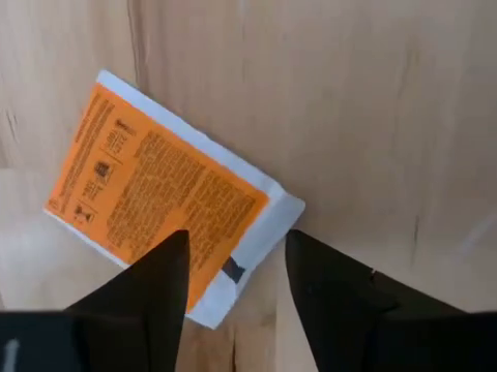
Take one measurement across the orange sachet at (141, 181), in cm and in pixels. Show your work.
Real span ≈ 8.2 cm
Endpoints: (76, 134), (256, 266)
Span in pixels = √((256 - 76)² + (266 - 134)²) = 223 px
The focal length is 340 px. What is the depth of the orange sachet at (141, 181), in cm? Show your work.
Depth = focal length · real span / span in pixels = 340 · 8.2 / 223 = 12.5 cm
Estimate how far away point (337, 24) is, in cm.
9.0
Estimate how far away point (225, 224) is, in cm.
11.7
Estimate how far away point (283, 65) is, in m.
0.097
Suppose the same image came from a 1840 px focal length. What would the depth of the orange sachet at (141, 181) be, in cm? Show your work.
Depth = focal length · real span / span in pixels = 1840 · 8.2 / 223 = 67.7 cm
